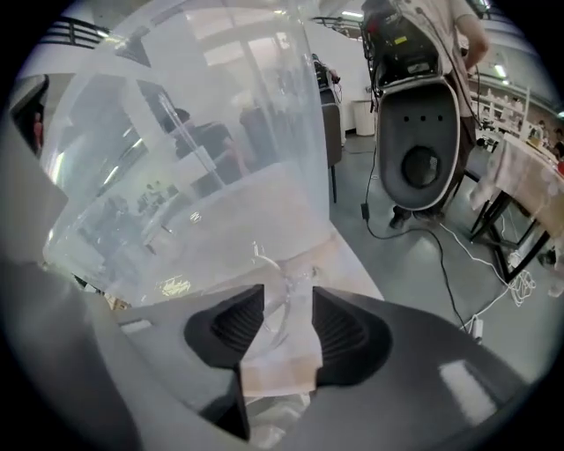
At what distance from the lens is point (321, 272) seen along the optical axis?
0.19m

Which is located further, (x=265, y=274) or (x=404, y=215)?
(x=404, y=215)

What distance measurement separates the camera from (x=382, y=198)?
1178 millimetres

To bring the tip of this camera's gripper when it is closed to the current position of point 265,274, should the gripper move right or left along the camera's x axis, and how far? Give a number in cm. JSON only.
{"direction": "left", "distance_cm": 2.8}

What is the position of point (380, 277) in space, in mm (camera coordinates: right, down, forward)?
(646, 372, 762)

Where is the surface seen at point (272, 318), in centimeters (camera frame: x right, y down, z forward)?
(-1.8, 13.6, 16.5)

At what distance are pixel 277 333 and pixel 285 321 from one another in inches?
0.76

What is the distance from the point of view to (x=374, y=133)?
2.26m

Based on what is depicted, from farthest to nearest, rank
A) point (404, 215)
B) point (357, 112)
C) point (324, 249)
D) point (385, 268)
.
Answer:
point (357, 112), point (404, 215), point (385, 268), point (324, 249)

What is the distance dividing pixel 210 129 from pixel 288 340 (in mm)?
542

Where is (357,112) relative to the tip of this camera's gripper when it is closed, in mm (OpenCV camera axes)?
(1459, -2295, 1935)

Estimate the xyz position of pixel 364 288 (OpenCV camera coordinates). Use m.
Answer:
(0.102, 0.086, 0.148)

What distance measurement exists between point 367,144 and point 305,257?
9.117 ft

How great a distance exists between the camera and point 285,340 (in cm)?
14.0

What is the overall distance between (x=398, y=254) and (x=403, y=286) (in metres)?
0.25

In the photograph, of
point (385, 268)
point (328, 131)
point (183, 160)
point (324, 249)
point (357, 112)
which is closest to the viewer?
point (324, 249)

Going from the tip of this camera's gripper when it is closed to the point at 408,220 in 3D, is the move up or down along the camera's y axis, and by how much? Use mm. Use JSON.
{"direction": "up", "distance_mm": 72}

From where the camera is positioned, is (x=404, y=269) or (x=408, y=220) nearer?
(x=404, y=269)

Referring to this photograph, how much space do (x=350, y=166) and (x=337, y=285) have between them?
77.04 inches

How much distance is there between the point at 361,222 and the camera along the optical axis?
107.9 centimetres

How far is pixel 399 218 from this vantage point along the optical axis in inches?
37.75

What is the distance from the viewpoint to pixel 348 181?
1.48 m

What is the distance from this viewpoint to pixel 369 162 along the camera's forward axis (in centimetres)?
162.8

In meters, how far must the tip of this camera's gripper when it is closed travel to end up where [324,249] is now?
0.13

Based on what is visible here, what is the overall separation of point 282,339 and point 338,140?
0.97 m

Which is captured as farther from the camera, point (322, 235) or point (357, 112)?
point (357, 112)

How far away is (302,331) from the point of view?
0.464 feet
